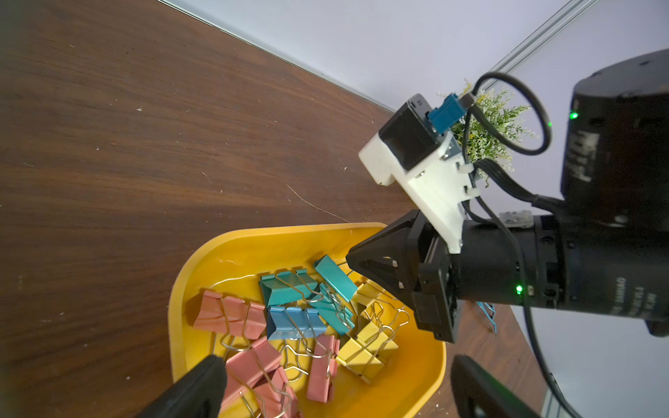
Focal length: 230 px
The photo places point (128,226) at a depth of one hundred eighty-two millimetres.
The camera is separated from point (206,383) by seventy-nine millimetres.
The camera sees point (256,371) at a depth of one hundred eighty-three millimetres.
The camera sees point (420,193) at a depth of one hundred fifty millimetres.
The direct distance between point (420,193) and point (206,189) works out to two hundred one millimetres.
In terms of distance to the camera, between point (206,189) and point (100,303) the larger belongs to point (206,189).
